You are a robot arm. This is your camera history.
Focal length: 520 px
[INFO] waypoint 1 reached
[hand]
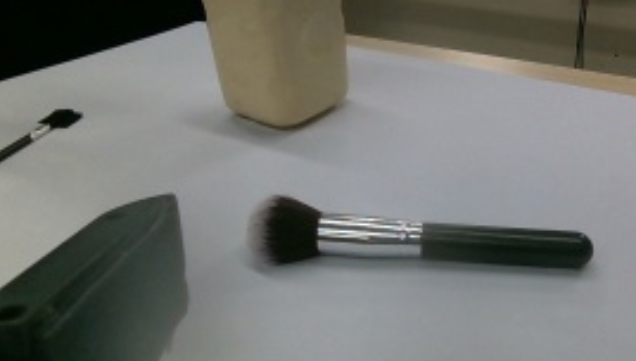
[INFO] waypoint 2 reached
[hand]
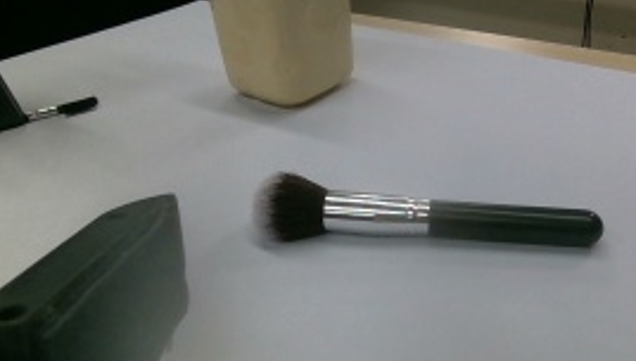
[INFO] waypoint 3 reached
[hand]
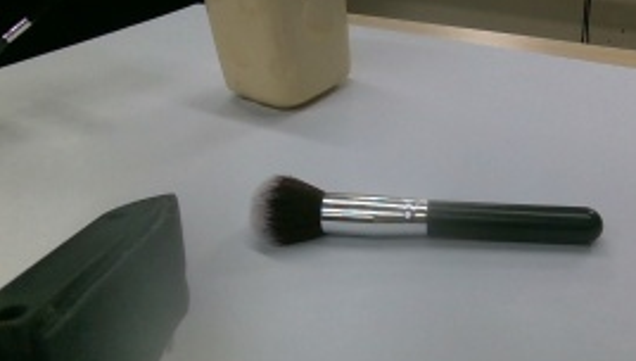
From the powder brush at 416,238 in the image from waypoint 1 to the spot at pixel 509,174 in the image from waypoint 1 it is 0.10 m.
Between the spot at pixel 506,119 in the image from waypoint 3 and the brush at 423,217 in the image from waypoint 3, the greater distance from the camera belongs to the spot at pixel 506,119 in the image from waypoint 3.
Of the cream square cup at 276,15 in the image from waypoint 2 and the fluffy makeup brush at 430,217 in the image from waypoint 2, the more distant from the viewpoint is the cream square cup.
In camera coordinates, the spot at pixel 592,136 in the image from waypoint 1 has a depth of 0.33 m.
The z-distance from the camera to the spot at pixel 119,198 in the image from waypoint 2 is 0.31 m.
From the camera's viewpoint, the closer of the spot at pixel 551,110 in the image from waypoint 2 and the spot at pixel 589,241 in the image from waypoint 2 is the spot at pixel 589,241 in the image from waypoint 2.
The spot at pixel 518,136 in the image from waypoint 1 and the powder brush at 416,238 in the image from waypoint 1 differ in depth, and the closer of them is the powder brush at 416,238 in the image from waypoint 1.
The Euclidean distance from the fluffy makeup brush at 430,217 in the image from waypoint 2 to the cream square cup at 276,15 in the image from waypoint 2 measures 0.18 m.
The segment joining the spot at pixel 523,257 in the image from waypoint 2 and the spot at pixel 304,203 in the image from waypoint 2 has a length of 0.11 m.
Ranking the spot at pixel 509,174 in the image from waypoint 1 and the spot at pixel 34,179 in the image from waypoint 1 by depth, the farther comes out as the spot at pixel 34,179 in the image from waypoint 1.
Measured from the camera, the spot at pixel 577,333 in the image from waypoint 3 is 0.19 m away.
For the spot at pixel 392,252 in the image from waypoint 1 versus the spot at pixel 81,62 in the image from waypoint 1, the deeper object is the spot at pixel 81,62 in the image from waypoint 1.
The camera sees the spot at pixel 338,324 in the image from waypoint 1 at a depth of 0.22 m.
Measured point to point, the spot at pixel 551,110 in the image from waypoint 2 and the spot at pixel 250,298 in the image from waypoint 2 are 0.24 m apart.
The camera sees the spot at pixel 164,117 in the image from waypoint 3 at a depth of 0.41 m.
